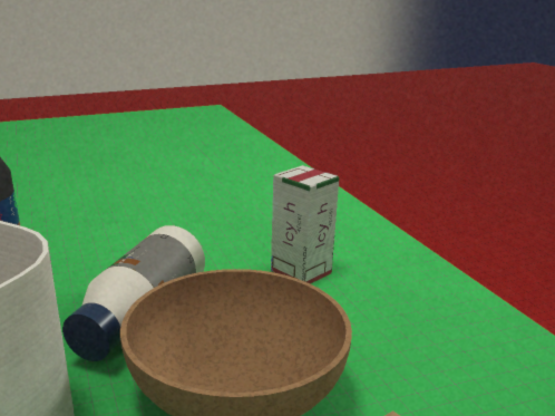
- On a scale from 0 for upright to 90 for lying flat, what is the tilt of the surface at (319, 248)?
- 0 deg
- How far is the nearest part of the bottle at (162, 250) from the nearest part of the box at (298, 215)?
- 5.4 centimetres
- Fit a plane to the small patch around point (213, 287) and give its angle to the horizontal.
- 81 deg
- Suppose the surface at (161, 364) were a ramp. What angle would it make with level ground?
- 41 deg
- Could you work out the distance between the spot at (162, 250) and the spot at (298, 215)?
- 9.6 centimetres
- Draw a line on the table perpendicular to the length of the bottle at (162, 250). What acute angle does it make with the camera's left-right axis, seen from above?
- 17 deg
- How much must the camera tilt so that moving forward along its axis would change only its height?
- 68 deg
